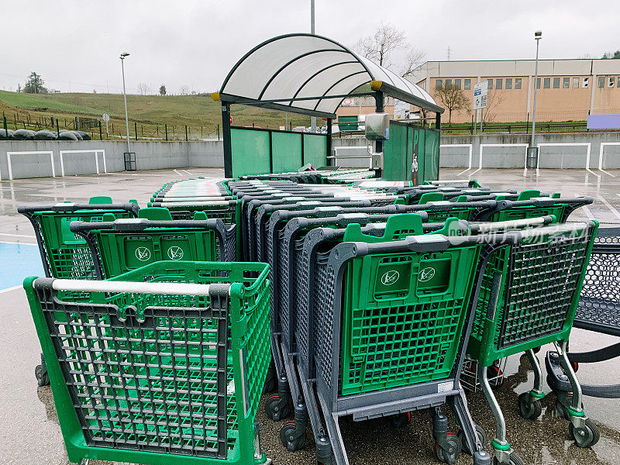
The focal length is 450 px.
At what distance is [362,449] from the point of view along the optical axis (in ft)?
8.13

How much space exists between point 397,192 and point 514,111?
52.5 m

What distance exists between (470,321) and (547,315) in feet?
2.28

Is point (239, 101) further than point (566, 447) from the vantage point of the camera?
Yes

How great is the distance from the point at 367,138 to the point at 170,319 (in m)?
6.44

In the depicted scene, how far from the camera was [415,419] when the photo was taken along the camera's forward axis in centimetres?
279

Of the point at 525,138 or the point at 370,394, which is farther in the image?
the point at 525,138

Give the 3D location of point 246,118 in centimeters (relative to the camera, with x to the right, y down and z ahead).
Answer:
(-827, -1486, 5906)

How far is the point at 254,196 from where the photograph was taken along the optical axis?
355 cm

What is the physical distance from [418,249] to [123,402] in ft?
4.34

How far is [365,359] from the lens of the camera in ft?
6.59

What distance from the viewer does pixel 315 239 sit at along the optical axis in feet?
6.77

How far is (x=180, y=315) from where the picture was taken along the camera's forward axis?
1.51m

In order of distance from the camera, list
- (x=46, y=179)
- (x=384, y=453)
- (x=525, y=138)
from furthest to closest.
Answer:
(x=525, y=138) > (x=46, y=179) > (x=384, y=453)

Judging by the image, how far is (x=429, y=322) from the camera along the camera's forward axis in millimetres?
2096

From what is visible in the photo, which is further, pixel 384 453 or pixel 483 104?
pixel 483 104

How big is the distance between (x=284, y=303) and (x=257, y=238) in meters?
0.65

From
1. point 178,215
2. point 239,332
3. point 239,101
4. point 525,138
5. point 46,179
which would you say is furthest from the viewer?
point 525,138

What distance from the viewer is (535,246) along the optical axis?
7.54 feet

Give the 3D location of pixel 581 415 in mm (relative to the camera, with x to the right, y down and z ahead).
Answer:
(1527, 1026, 2537)

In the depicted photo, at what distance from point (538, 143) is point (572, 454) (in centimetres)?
2794

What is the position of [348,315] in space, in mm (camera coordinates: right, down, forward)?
(165, 359, 1944)

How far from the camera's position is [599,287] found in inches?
128
